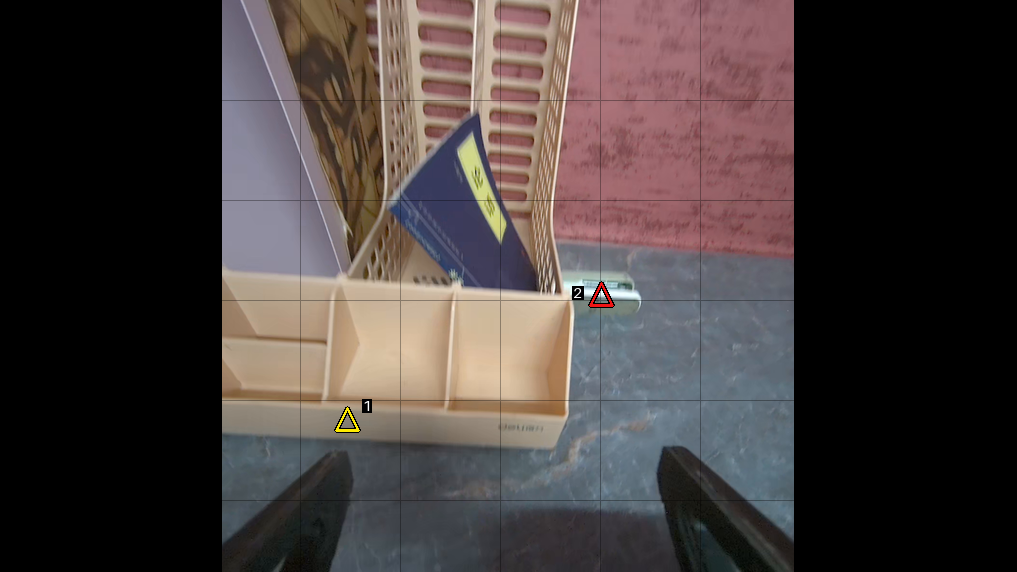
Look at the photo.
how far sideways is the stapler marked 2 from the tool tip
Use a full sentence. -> Taken left-right from the claw, the stapler marked 2 is located 10.2 cm right.
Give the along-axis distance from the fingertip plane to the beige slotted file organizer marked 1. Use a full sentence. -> Along the gripper's pointing direction, the beige slotted file organizer marked 1 lies ahead of the fingertips by 9.1 cm.
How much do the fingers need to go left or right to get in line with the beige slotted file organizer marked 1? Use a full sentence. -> The horizontal offset in the image from the tool tip to the beige slotted file organizer marked 1 is 10.5 cm left.
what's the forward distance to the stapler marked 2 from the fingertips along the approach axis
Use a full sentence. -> The forward distance from the fingertips along the gripper's axis to the stapler marked 2 is 23.8 cm.
